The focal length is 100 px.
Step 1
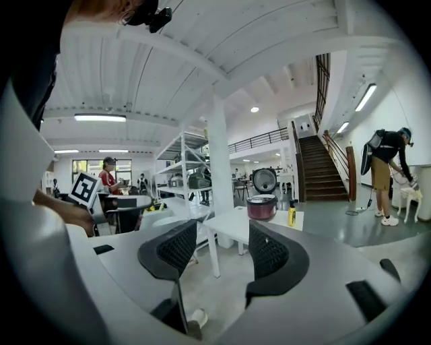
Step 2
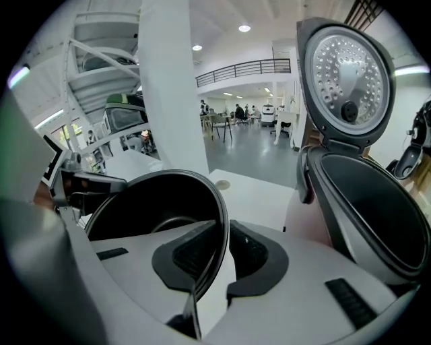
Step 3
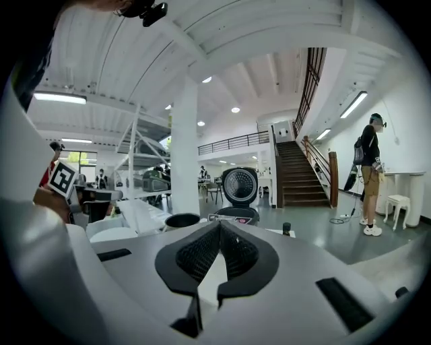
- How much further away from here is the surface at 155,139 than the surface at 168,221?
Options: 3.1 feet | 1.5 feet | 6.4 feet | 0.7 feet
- 3.1 feet
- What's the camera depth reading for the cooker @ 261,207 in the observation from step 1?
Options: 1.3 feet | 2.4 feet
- 2.4 feet
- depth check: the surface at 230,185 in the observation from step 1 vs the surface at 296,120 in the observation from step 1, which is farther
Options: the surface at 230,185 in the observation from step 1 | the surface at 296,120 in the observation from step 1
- the surface at 296,120 in the observation from step 1
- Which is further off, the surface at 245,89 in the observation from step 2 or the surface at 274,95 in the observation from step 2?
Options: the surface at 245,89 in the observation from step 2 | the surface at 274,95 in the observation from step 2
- the surface at 245,89 in the observation from step 2
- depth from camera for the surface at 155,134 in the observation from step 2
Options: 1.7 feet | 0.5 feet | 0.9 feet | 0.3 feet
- 1.7 feet
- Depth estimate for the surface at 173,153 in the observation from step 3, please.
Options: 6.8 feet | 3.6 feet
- 3.6 feet
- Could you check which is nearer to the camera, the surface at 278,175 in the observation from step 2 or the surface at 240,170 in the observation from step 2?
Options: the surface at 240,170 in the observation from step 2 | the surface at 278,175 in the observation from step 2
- the surface at 278,175 in the observation from step 2
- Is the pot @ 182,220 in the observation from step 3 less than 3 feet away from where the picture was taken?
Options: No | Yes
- Yes
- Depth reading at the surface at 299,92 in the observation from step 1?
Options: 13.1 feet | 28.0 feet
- 13.1 feet
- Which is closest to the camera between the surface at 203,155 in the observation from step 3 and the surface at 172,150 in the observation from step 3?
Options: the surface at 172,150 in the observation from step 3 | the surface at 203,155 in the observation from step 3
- the surface at 172,150 in the observation from step 3
